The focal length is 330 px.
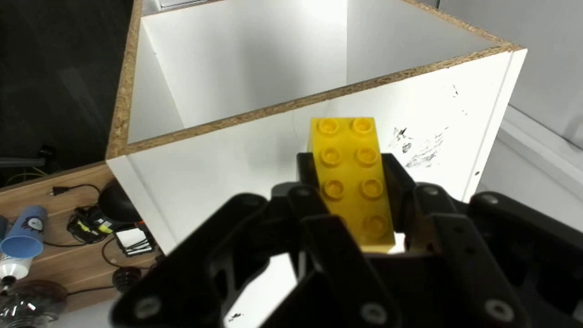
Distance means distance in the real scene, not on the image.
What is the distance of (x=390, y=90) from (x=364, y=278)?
0.198m

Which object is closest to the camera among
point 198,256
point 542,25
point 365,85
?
point 198,256

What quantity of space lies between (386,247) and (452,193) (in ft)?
0.767

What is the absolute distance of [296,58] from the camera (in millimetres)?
521

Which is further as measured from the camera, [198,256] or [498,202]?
[498,202]

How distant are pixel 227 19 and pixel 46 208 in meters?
0.900

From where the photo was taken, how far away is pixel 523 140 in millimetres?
1386

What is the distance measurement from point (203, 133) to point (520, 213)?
7.10 inches

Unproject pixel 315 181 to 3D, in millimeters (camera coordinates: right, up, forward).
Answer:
(9, -7, 138)

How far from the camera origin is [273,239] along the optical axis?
118 millimetres

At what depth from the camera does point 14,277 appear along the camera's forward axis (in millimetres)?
964

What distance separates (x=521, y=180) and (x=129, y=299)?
1744mm

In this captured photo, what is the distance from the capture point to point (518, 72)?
267 millimetres

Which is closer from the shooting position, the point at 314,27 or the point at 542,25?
the point at 314,27

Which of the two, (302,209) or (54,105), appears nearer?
(302,209)

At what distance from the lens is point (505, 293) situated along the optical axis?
2.78 inches

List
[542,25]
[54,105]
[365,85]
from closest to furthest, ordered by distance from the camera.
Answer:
[365,85], [542,25], [54,105]

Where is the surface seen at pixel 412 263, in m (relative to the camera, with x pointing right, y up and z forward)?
(0.033, -0.027, 0.091)

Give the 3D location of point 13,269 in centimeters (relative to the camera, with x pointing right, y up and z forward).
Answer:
(-78.9, -29.5, 94.5)

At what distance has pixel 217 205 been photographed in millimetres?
260

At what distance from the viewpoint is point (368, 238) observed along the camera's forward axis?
141 millimetres

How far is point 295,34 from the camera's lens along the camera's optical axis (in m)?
0.498

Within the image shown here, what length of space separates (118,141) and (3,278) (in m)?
1.082
